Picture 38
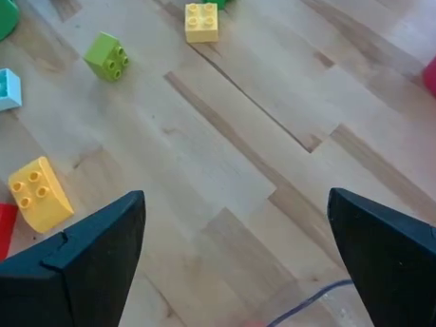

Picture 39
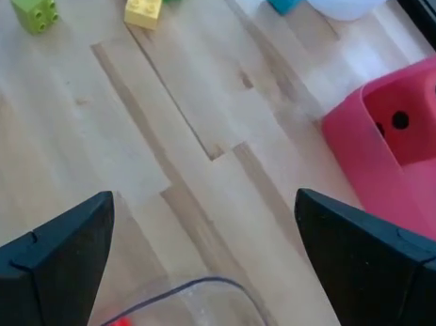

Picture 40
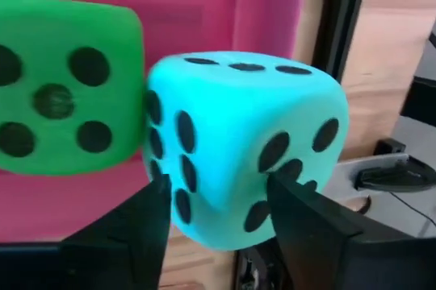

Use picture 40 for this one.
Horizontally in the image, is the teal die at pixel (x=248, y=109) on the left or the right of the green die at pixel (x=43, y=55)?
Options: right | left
right
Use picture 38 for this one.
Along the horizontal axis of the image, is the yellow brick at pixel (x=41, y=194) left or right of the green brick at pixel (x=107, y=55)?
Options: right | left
left
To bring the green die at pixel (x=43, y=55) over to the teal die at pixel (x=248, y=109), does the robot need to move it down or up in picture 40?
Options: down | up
down
